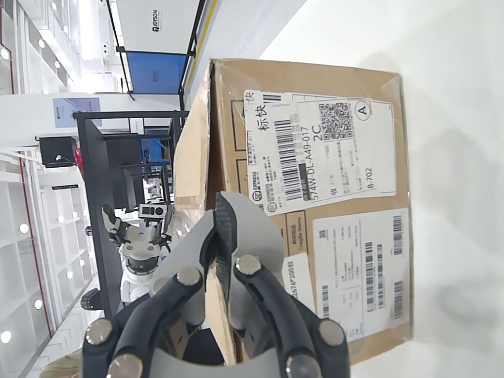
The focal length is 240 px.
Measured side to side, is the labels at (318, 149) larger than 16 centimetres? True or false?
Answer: False
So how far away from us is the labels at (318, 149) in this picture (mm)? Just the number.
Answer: 177
